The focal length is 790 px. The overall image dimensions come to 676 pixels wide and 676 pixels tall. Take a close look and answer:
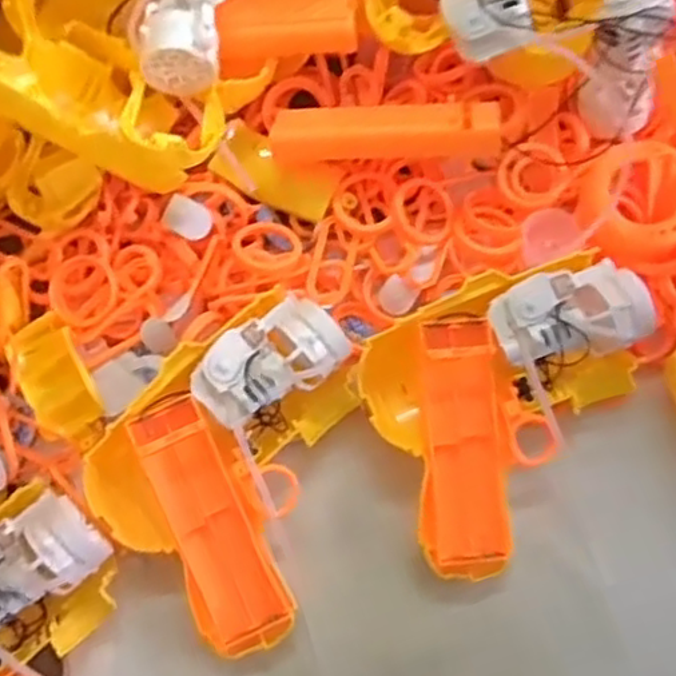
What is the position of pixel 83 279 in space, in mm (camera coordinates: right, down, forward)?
(-126, -29, 389)

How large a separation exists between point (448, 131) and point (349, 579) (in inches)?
8.40

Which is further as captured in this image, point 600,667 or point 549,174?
point 549,174

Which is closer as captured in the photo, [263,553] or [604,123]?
[263,553]

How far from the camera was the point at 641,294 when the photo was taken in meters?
0.352

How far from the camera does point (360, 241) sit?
39.8cm

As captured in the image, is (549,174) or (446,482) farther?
(549,174)

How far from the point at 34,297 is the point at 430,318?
19.9cm

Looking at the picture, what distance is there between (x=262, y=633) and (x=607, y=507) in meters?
0.172

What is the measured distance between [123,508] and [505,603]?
7.13 inches

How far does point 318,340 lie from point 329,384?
0.117 ft

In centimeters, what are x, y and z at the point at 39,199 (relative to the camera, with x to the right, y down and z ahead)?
(-14.8, -6.9, 38.9)

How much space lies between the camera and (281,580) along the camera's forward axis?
0.349 metres

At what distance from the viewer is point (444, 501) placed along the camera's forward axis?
1.164 ft

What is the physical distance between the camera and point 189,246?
384 mm

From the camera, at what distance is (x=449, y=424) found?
359mm

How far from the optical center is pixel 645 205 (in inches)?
15.35

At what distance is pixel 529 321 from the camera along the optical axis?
0.356m

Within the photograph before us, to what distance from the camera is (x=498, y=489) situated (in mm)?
355

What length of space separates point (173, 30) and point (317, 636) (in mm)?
280

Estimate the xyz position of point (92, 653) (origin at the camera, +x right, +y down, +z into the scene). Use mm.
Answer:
(-112, 145, 355)
